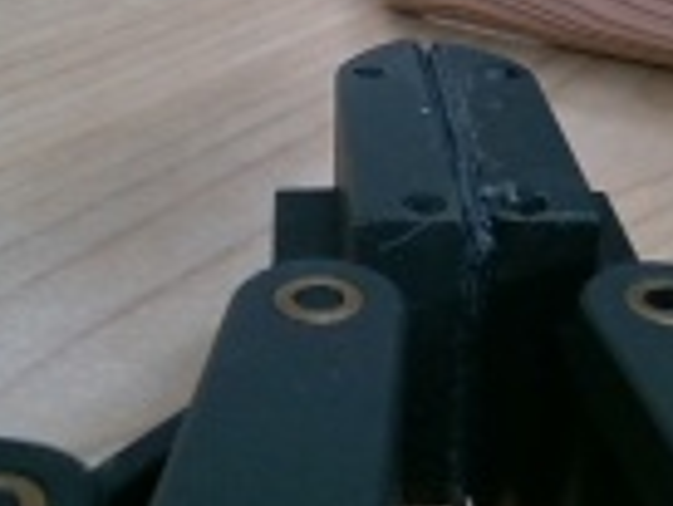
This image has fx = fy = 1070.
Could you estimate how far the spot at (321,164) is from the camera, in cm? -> Roughly 12.8 centimeters.
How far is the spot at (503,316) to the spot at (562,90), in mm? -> My estimate is 72 millimeters.
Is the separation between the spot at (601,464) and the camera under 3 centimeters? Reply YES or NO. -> NO
